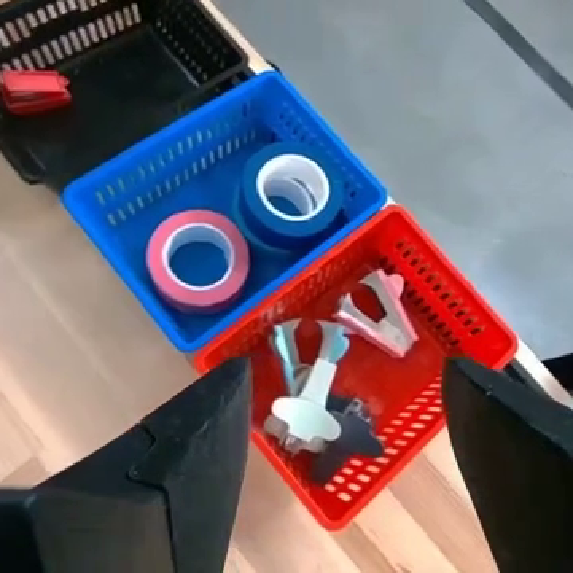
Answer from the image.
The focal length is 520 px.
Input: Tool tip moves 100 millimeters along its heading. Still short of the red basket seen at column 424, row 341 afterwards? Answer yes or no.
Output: yes
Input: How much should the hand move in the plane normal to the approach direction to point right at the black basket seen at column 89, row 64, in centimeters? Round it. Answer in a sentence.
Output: Aligning the claw with the black basket seen at column 89, row 64 in the gripper frame takes 16 centimeters left and 8 centimeters up.
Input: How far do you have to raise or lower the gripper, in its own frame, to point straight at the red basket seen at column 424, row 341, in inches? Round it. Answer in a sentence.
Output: The up/down move of the end effector in its own frame that lines it up with the red basket seen at column 424, row 341 is 4 inches down.
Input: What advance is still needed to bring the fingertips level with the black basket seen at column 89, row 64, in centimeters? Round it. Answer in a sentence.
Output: Depth-wise, along the approach, the black basket seen at column 89, row 64 lies in front of the fingers by 30 centimeters.
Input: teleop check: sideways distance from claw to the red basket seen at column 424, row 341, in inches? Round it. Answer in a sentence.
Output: Measured sideways from the fingers, the position of the red basket seen at column 424, row 341 is 3 inches right.
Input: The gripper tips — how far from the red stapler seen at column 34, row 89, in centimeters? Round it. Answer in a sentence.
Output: The gap between the jaw tips and the red stapler seen at column 34, row 89 is about 32 centimeters.
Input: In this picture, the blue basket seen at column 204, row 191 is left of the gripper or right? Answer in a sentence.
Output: Measured against the claw, the blue basket seen at column 204, row 191 lies left.
